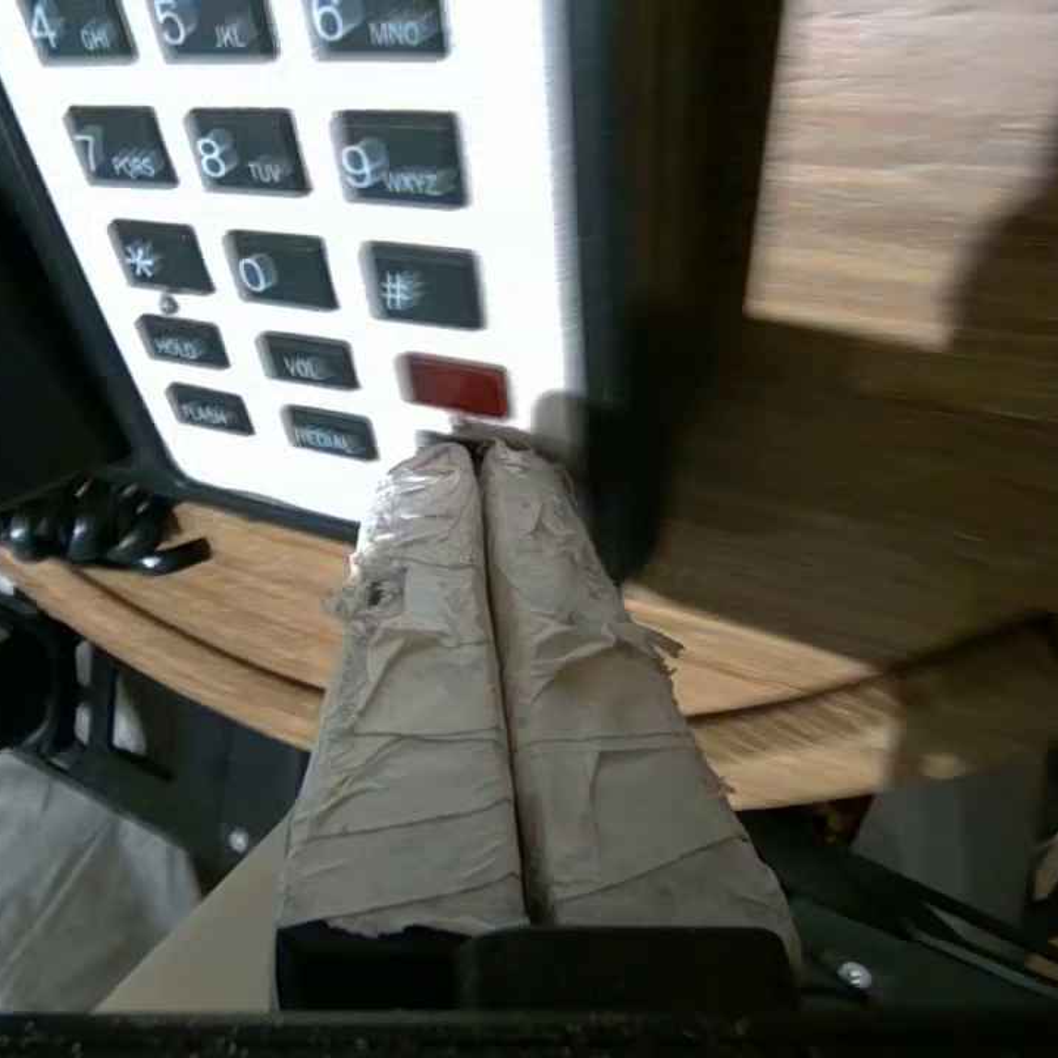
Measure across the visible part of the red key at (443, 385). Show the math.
True size ≈ 1.4 cm
Edges: (404, 379), (508, 396)
Size in the image = √((508 - 404)² + (396 - 379)²) = 105 px
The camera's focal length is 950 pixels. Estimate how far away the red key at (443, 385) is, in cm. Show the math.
Depth = focal length × true size / size in the image = 950 × 1.4 / 105 = 12.7 cm
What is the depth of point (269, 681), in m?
0.24
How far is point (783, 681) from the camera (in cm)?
15.8
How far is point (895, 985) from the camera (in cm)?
39.4
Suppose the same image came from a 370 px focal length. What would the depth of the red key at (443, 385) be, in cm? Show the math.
Depth = focal length × true size / size in the image = 370 × 1.4 / 105 = 4.9 cm
